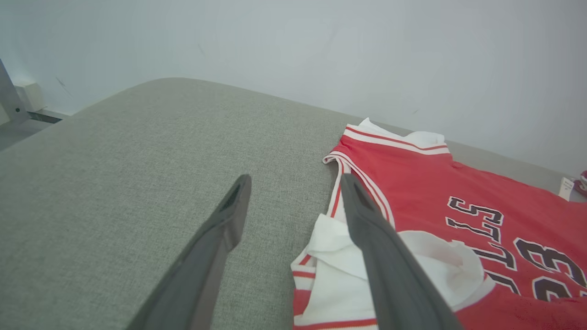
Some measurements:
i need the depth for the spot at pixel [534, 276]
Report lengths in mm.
Approximately 202 millimetres.
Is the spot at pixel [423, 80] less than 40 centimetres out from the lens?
no
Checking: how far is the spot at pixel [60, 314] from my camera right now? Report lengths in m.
Depth: 0.127 metres.
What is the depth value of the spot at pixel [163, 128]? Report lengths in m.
Depth: 0.277 metres.
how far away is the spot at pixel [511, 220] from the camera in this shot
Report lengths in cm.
Somewhere near 25.9 centimetres.
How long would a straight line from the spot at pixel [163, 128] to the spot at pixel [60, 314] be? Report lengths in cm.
Straight line: 21.1 centimetres.
